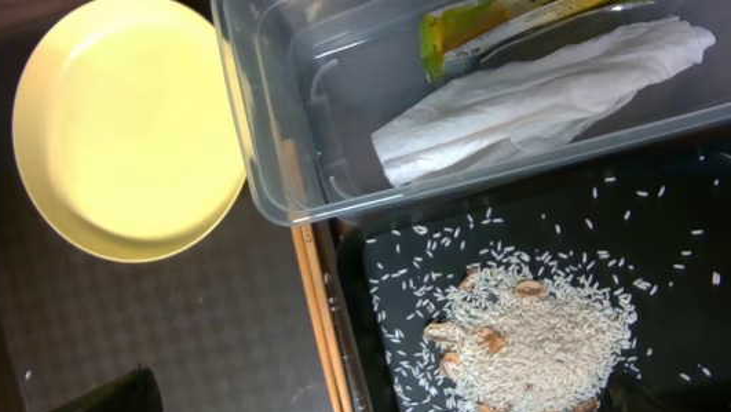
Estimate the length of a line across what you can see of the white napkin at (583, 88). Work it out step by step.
Real size ≈ 19.3 cm
Endpoints: (378, 153), (702, 51)
Apparent size = √((702 − 378)² + (153 − 51)²) = 340 px
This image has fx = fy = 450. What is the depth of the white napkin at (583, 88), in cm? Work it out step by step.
Depth = focal length × real size ÷ apparent size = 450 × 19.3 ÷ 340 = 25.5 cm
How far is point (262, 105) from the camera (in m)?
0.227
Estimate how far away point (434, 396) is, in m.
0.312
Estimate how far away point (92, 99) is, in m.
0.336
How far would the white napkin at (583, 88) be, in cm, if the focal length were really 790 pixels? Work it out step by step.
Depth = focal length × real size ÷ apparent size = 790 × 19.3 ÷ 340 = 44.8 cm
